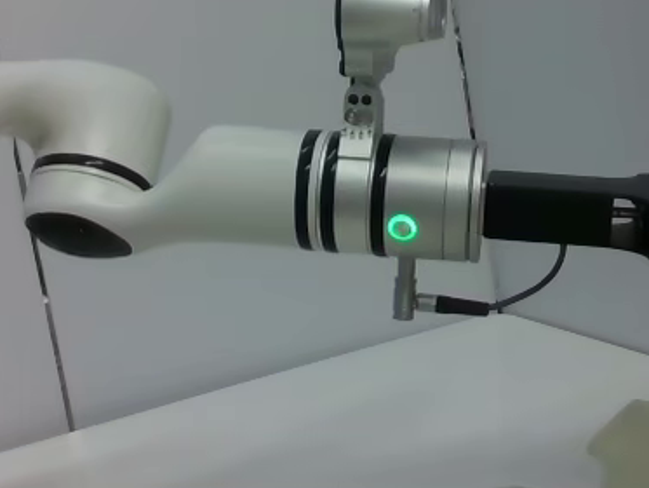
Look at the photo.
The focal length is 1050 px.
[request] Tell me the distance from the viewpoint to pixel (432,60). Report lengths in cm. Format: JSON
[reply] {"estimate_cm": 96.5}
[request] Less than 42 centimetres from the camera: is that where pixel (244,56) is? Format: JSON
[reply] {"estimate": false}
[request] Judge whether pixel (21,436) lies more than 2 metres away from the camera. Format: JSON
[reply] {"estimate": false}
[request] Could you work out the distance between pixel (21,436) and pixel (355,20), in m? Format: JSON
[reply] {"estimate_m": 0.557}
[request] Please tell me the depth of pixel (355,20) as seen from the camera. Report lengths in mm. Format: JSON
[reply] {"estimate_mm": 452}
